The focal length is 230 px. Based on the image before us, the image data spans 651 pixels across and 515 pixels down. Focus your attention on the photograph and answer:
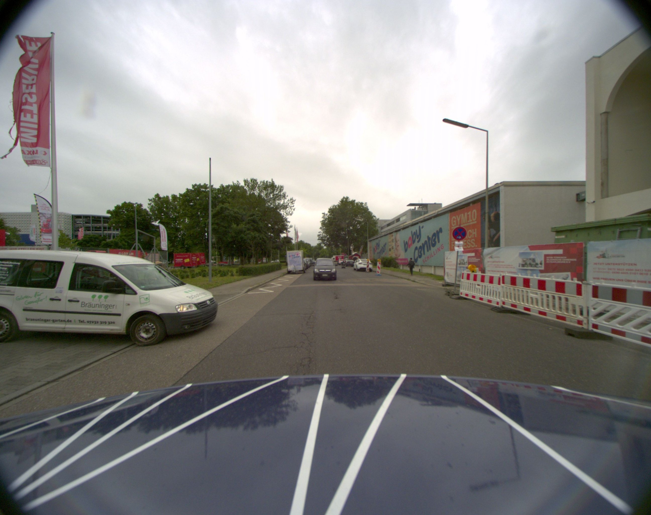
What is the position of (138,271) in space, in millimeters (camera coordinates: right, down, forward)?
(-4372, 271, 5291)

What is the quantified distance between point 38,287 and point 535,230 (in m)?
25.6

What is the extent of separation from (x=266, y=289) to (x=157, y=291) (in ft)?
27.1

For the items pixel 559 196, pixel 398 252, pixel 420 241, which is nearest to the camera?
pixel 559 196

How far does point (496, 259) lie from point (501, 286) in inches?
115

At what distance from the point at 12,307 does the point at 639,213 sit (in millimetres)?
20938

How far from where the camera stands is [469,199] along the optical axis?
21.6m

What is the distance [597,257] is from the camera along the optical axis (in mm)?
5936

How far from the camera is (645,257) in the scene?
5043 millimetres

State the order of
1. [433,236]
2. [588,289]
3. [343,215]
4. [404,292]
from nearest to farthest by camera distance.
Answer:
[588,289] → [404,292] → [433,236] → [343,215]

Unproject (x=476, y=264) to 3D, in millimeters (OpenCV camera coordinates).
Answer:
(6642, 212, 10152)

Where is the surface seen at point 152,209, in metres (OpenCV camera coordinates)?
(-54.54, -15.92, 71.48)

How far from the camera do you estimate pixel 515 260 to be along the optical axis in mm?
8225

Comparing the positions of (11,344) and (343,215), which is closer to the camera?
(11,344)

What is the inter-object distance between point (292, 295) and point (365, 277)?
1069 cm

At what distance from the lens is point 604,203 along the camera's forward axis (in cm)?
1149

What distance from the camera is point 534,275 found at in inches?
298

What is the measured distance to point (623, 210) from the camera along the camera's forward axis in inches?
425

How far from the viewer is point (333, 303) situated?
8.59 metres

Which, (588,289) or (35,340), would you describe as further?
(588,289)

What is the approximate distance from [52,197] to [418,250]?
3455 cm

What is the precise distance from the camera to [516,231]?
1731cm
